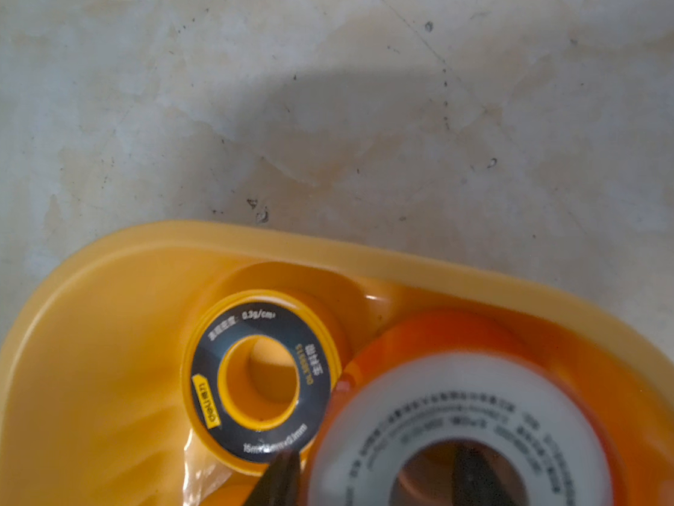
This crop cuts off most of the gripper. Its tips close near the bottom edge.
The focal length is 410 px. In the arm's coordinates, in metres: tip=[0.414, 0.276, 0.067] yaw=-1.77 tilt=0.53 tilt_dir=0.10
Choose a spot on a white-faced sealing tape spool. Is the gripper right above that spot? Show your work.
White-faced sealing tape spool: at (450, 396)
Where the gripper would land: (364, 475)
Error right in the image ≈ 0.019 m
Error up in the image ≈ 0.020 m
Image right, in the arm's axes = (cos(yaw), sin(yaw)) = (cos(-1.77), sin(-1.77)) = (-0.198, -0.980)
Image up, in the arm's axes = (-sin(yaw), cos(yaw)) = (0.980, -0.198)
Move = error right × image right + error up × image up = 0.019 × (-0.198, -0.980) + 0.020 × (0.980, -0.198) = (0.016, -0.023) m
Target = tip + move = (0.414, 0.276) + (0.016, -0.023) = (0.430, 0.253) m
Distance to move = √(0.016² + (-0.023)²) = 0.028 m
Lined up (within 0.02 m)? 0.028 ≥ 0.02, so no
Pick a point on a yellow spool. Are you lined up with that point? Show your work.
Yellow spool: at (265, 353)
Where the gripper would land: (364, 475)
Error right in the image ≈ -0.042 m
Error up in the image ≈ 0.016 m
Image right, in the arm's axes = (cos(yaw), sin(yaw)) = (cos(-1.77), sin(-1.77)) = (-0.198, -0.980)
Image up, in the arm's axes = (-sin(yaw), cos(yaw)) = (0.980, -0.198)
Move = error right × image right + error up × image up = -0.042 × (-0.198, -0.980) + 0.016 × (0.980, -0.198) = (0.024, 0.038) m
Target = tip + move = (0.414, 0.276) + (0.024, 0.038) = (0.438, 0.314) m
Distance to move = √(0.024² + 0.038²) = 0.045 m
Lined up (within 0.02 m)? 0.045 ≥ 0.02, so no
